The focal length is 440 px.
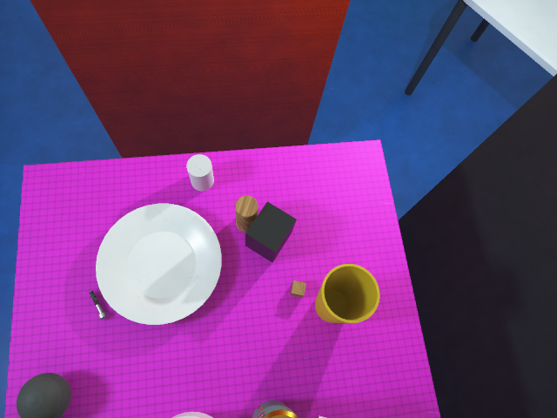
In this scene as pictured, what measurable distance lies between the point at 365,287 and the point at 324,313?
0.193 ft

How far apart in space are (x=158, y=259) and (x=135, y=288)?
48 mm

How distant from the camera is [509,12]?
1126 millimetres

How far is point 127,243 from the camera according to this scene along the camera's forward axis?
23.67 inches

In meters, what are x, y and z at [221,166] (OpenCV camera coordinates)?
(-0.086, -0.063, 0.659)

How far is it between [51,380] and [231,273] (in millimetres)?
245

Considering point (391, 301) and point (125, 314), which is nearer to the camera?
point (125, 314)

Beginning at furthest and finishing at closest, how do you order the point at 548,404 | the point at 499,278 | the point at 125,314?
the point at 499,278 > the point at 548,404 > the point at 125,314

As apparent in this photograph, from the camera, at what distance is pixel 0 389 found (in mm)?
1160

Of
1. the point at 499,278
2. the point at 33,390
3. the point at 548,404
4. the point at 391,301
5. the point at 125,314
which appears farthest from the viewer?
the point at 499,278

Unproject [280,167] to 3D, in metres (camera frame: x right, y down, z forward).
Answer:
(0.003, -0.063, 0.666)

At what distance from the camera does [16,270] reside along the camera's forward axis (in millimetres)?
586

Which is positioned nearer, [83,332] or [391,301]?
[83,332]

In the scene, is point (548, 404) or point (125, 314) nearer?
point (125, 314)

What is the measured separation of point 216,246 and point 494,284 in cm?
50.9

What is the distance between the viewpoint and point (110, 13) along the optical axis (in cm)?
78.2

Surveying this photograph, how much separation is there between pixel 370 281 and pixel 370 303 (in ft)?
0.085

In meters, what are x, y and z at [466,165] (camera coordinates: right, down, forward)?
(0.359, -0.082, 0.836)

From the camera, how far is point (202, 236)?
0.607 metres

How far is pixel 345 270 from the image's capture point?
0.522 meters

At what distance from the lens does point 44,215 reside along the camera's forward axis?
614 millimetres

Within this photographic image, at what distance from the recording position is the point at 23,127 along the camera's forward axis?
1.414 meters

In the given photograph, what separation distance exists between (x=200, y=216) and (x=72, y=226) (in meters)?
0.179
